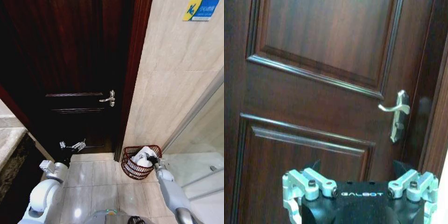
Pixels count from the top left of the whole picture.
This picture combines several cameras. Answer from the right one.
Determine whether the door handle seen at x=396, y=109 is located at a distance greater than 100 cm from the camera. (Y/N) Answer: N.
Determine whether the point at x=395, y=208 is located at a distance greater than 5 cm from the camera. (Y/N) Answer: Y.
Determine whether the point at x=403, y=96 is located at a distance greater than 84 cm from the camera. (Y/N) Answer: N.
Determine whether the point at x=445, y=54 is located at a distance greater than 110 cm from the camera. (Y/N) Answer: N.
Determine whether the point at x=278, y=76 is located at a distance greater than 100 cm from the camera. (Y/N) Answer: N.
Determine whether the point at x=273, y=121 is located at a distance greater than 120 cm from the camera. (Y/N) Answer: N.
